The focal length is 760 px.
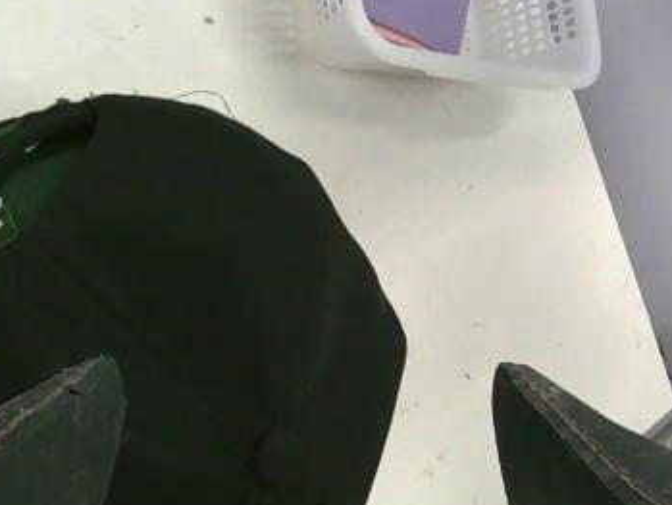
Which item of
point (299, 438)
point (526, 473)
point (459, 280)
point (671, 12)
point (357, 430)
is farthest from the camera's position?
point (671, 12)

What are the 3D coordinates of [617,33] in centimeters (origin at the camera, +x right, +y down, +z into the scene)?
(29.1, -22.6, 79.3)

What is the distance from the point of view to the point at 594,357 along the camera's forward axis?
74.6cm

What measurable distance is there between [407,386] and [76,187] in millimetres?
413

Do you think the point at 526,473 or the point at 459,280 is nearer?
the point at 526,473

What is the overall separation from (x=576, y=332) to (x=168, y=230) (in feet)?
1.907

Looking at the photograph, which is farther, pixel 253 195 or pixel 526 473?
pixel 253 195

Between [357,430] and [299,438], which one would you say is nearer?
[299,438]

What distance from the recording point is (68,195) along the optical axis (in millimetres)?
231

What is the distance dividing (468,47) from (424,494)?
0.402m

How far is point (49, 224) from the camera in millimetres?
228

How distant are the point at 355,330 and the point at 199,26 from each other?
14.12 inches

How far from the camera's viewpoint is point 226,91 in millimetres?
552

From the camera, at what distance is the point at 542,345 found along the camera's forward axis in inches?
27.71

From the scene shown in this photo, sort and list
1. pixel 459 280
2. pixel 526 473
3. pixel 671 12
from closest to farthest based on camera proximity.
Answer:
pixel 526 473
pixel 459 280
pixel 671 12

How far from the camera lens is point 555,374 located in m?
0.708

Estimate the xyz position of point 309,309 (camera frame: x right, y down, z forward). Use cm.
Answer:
(-0.9, 1.9, 24.9)

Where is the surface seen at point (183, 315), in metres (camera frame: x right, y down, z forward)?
(-0.047, 0.020, 0.235)

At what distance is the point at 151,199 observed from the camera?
0.239 meters

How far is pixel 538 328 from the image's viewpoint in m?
0.704

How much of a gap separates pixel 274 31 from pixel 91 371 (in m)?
0.491

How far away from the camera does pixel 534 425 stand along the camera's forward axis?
4.65 inches

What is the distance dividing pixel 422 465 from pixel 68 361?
1.387ft
